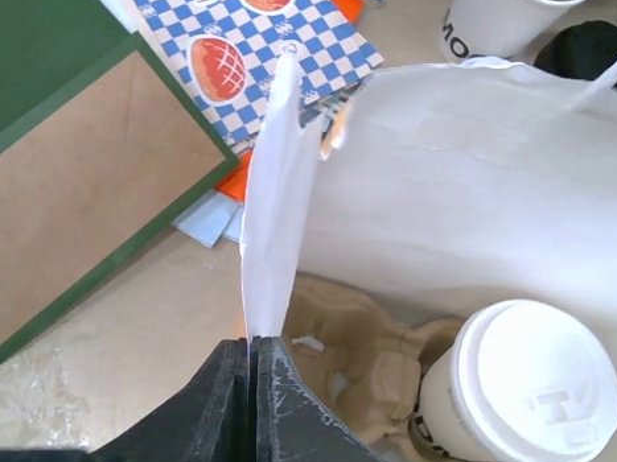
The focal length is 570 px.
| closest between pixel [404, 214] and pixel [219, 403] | pixel [219, 403] |
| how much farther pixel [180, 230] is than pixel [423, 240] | 0.129 m |
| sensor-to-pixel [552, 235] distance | 0.263 m |
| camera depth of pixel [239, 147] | 0.402 m |
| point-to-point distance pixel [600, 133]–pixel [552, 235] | 0.067 m |
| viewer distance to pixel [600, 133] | 0.208 m |
